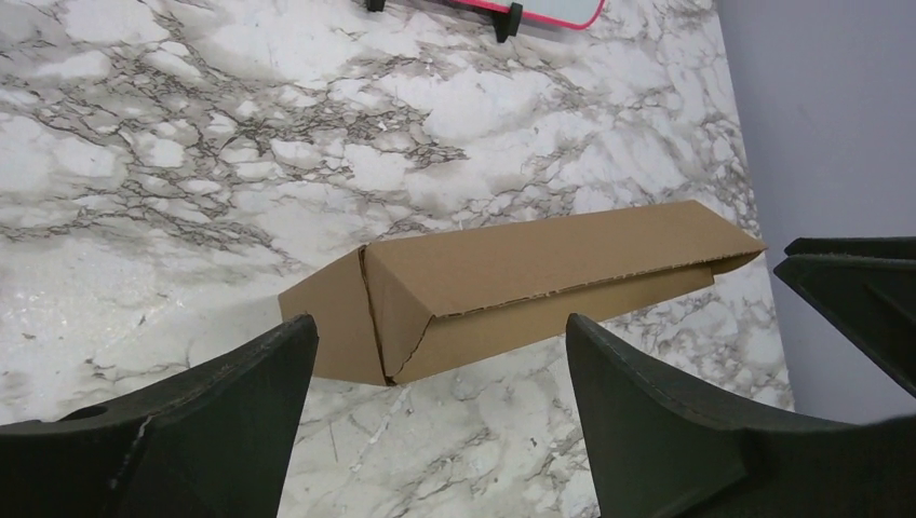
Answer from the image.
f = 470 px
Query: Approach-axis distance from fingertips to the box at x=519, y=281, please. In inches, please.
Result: Approx. 1.7 in
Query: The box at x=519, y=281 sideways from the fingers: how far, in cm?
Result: 3.2 cm to the right
